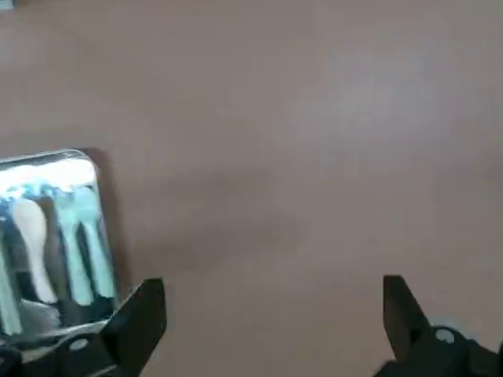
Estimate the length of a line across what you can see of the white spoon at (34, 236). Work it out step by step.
Actual span ≈ 15.4 cm
Opposite edges: (22, 198), (55, 303)
Apparent span = √((55 - 22)² + (303 - 198)²) = 110 px
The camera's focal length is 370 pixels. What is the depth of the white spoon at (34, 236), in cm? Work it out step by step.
Depth = focal length · actual span / apparent span = 370 · 15.4 / 110 = 51.8 cm
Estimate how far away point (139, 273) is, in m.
0.53
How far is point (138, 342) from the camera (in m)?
0.12
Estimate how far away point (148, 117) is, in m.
0.53
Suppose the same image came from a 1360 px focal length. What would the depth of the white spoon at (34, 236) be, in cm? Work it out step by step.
Depth = focal length · actual span / apparent span = 1360 · 15.4 / 110 = 190.4 cm
